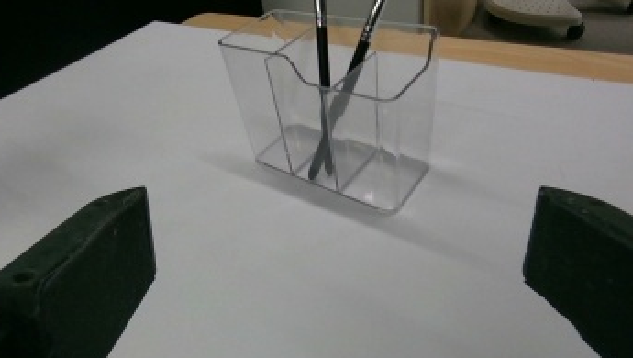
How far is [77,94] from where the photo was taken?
0.466m

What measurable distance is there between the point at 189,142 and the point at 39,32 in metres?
1.121

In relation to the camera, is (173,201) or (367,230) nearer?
(367,230)

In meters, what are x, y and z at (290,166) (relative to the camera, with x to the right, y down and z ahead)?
(-0.019, -0.009, 0.292)

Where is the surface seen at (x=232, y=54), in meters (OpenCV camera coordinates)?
(-0.054, -0.079, 0.250)

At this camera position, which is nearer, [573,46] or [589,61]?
[589,61]

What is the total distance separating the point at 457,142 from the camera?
0.304 m

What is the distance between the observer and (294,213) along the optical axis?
10.64 inches

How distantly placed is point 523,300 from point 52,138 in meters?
0.433

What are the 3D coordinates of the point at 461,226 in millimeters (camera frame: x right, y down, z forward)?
(87, 29, 244)

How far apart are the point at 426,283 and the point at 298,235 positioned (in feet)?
0.273

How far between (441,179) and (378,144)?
2.98 inches

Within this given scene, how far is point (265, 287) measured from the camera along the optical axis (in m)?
0.230

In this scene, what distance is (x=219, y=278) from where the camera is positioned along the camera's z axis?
23.8 cm

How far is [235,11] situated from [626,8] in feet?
5.318

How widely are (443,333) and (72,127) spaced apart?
40.2 centimetres

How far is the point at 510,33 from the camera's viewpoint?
1727mm

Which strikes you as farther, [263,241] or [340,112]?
[263,241]

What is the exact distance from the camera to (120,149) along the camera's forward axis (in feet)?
1.186

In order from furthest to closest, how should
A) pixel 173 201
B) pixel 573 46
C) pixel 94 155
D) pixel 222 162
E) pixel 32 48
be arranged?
pixel 573 46, pixel 32 48, pixel 94 155, pixel 222 162, pixel 173 201

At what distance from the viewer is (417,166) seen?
26.1 centimetres

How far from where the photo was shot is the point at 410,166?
247 millimetres

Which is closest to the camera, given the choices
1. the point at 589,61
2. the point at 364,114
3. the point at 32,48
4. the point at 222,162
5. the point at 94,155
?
the point at 364,114
